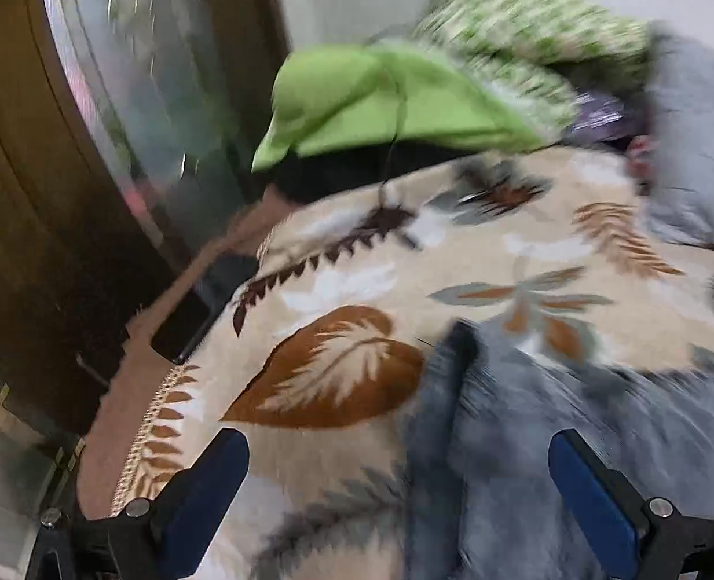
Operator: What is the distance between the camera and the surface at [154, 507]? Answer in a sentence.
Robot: The camera is separated from the surface at [154, 507] by 6.5 cm.
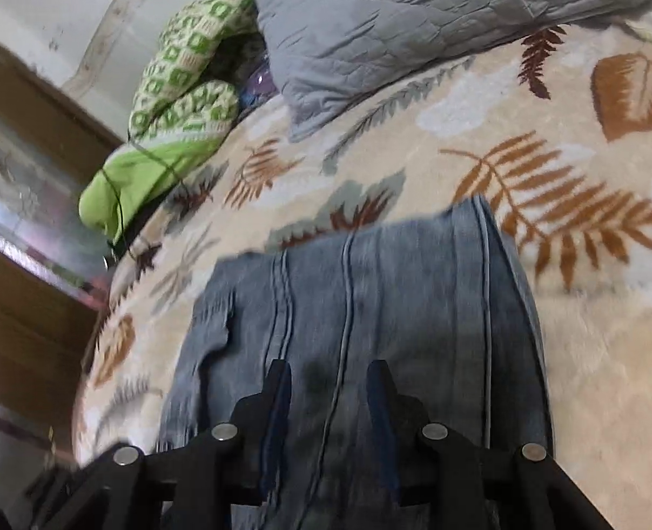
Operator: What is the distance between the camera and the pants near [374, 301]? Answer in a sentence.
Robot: The camera is separated from the pants near [374, 301] by 14.7 cm.
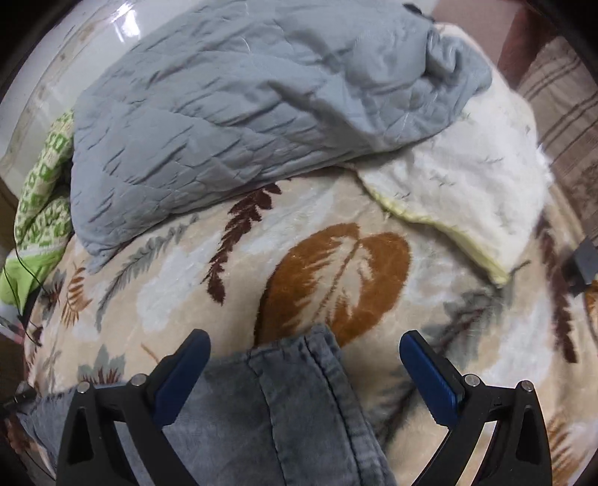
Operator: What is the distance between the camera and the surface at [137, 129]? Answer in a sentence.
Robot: The camera is separated from the surface at [137, 129] by 17.9 cm.
